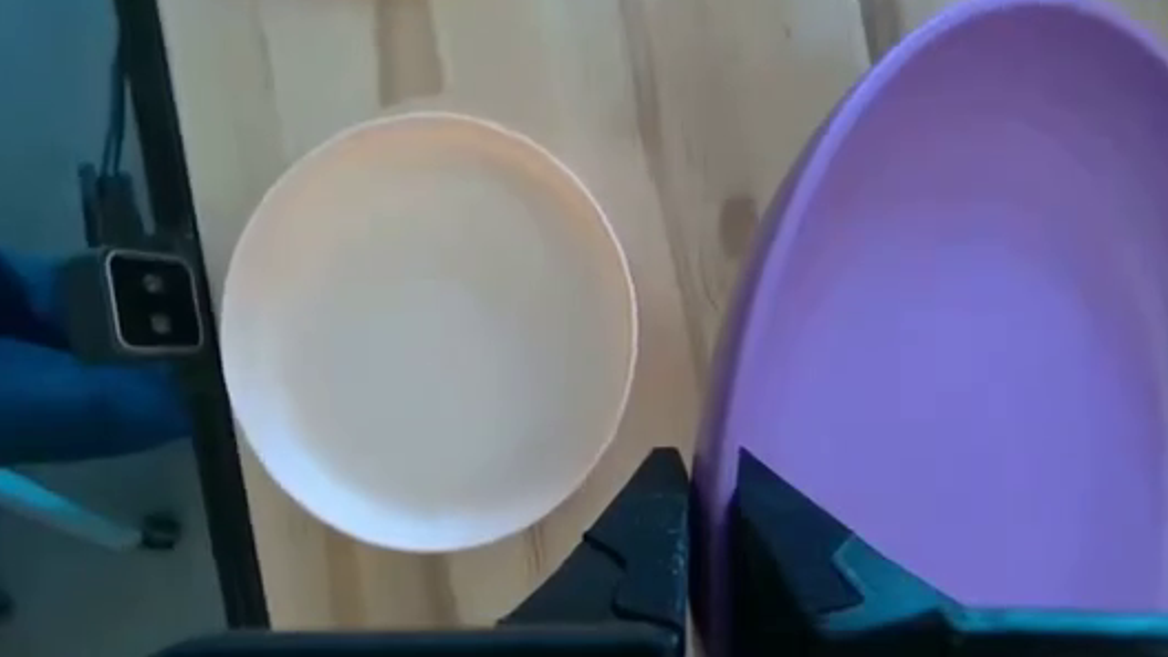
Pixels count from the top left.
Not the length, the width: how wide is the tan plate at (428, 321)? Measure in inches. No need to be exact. 7 in
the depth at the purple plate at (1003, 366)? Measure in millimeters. 158 mm
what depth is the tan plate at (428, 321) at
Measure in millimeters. 326 mm
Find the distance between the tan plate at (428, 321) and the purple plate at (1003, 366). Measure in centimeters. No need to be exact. 24 cm
